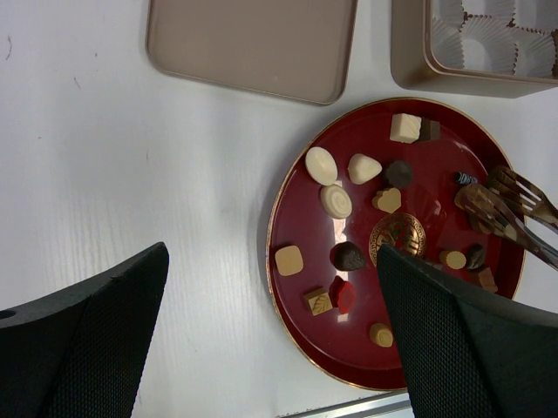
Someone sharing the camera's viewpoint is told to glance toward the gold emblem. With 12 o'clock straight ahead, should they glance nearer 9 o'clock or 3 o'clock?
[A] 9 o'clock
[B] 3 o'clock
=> B
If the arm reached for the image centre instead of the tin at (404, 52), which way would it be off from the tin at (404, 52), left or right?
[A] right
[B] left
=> B
